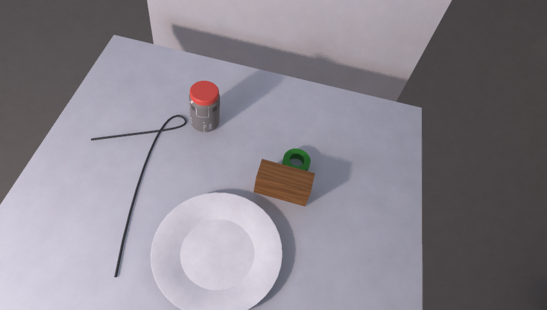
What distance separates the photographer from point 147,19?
7.994 ft

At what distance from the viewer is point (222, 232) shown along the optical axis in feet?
2.565

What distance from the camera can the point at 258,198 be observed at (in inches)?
32.94

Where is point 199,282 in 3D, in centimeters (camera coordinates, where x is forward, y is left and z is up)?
(72.5, 13.0, -22.4)

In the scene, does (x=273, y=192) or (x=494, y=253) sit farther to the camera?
(x=494, y=253)

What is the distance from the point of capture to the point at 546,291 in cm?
177.7

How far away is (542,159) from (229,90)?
6.449ft

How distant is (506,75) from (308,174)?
2.269 meters

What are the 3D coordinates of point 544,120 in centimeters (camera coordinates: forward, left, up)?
(236.5, -155.3, 19.8)

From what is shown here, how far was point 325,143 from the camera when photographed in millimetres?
936

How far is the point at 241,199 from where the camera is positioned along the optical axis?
31.90 inches

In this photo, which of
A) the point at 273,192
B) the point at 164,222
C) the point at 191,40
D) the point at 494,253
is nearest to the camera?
the point at 164,222

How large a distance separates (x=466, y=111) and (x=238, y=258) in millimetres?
2001

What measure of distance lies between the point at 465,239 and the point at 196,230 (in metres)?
1.512

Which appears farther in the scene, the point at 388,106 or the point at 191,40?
the point at 191,40

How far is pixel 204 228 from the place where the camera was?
782mm

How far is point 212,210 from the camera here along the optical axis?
0.799 metres
